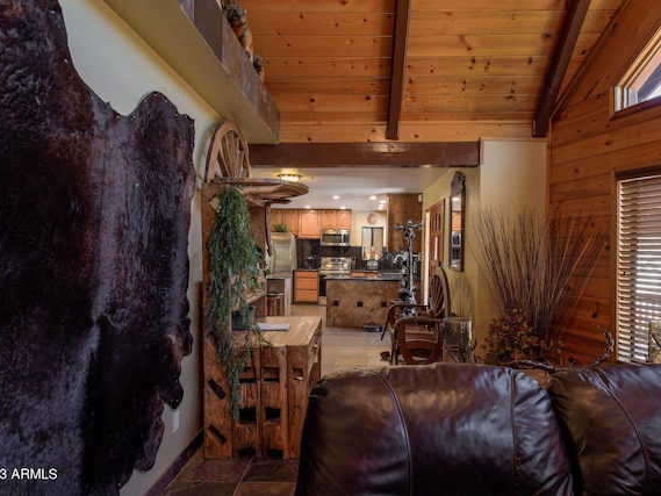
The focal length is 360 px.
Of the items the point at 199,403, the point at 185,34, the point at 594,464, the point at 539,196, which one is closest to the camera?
the point at 594,464

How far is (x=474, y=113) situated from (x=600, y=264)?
1.59m

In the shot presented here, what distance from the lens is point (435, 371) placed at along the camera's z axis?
3.76 ft

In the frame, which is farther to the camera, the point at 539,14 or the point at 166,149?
the point at 539,14

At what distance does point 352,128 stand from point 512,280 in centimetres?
189

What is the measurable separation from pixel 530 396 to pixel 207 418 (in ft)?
6.23

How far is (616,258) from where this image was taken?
242cm

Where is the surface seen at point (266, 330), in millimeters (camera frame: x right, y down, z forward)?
(-455, 593, 2599)

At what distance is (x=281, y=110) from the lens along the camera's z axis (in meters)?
3.19

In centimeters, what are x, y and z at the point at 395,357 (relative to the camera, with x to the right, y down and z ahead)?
(59, 99, 323)

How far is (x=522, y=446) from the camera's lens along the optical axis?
1019 mm

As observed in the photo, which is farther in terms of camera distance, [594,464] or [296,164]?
[296,164]

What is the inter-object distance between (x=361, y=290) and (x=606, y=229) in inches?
146

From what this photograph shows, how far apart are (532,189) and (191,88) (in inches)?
111

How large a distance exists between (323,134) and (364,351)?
271 centimetres

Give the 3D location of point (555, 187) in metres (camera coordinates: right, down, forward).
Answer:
(1.91, -0.51, 2.96)

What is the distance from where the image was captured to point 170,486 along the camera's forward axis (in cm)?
202

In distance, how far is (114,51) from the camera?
1541 mm

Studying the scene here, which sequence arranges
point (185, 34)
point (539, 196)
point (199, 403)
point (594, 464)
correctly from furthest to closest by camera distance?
point (539, 196) → point (199, 403) → point (185, 34) → point (594, 464)

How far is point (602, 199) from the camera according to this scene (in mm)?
2516

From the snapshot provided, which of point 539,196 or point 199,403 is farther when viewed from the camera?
point 539,196

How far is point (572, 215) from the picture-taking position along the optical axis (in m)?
2.76

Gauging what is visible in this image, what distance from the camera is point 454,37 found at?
2.59 metres
